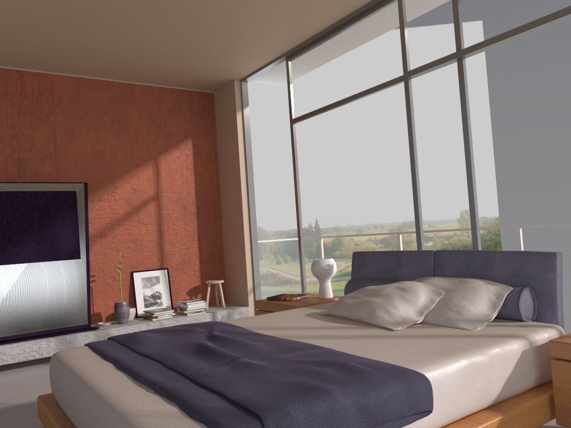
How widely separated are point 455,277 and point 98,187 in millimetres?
4308

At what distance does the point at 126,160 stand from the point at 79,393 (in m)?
4.29

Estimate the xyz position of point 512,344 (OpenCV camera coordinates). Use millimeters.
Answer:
(1059, 611, 2310)

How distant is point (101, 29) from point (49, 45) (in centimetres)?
68

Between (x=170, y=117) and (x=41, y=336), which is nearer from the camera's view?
(x=41, y=336)

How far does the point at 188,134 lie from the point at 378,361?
5026 millimetres

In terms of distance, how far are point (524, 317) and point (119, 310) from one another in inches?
166

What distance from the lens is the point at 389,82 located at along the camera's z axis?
4328 millimetres

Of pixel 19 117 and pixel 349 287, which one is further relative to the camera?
pixel 19 117

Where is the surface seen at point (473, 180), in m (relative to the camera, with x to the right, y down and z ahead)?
(1.40, -0.25, 3.69)

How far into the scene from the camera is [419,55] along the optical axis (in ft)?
75.2

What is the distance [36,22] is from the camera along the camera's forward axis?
4372mm

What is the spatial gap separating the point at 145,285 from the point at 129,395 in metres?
4.27

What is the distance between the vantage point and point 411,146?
410 cm

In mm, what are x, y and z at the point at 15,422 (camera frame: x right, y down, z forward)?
(-1816, 1404, 3324)

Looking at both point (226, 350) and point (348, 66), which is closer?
point (226, 350)

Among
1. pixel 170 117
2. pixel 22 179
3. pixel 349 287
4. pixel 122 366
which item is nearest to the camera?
pixel 122 366

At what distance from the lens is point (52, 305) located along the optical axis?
16.5ft

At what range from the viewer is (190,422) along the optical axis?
1566 mm

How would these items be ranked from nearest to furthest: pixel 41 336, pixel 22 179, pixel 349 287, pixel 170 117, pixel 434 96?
pixel 349 287, pixel 41 336, pixel 22 179, pixel 170 117, pixel 434 96

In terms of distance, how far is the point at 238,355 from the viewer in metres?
2.27

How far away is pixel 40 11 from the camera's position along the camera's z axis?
4.18m

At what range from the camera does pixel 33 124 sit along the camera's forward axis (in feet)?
18.0
